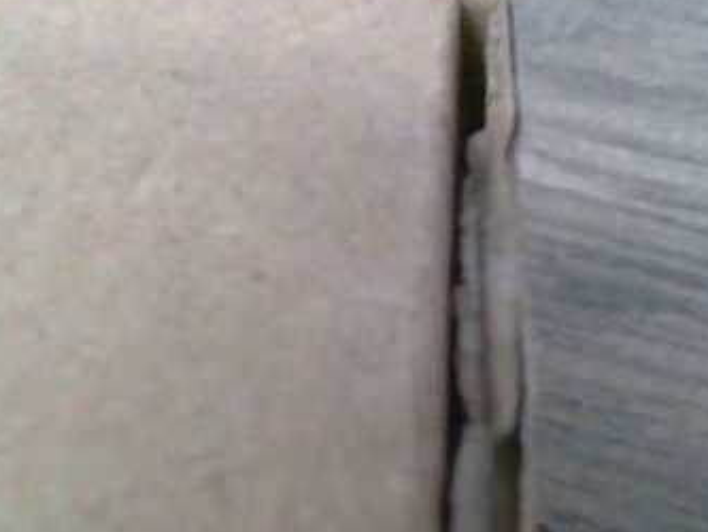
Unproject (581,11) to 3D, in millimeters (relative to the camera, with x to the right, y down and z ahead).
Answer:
(60, -67, 214)

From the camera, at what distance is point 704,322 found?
156 mm

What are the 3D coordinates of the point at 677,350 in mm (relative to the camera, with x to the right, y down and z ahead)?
(62, 16, 154)

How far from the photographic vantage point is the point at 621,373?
0.154m

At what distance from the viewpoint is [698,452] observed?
0.465ft

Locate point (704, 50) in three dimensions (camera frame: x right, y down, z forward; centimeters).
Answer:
(8.7, -5.4, 19.6)

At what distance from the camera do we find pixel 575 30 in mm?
210

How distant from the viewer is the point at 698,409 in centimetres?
14.6

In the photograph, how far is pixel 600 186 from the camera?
180 millimetres

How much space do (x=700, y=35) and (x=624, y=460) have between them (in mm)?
115

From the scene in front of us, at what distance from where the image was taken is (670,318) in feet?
0.518

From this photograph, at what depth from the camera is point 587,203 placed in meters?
0.178

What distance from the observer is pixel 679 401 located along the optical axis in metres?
0.148
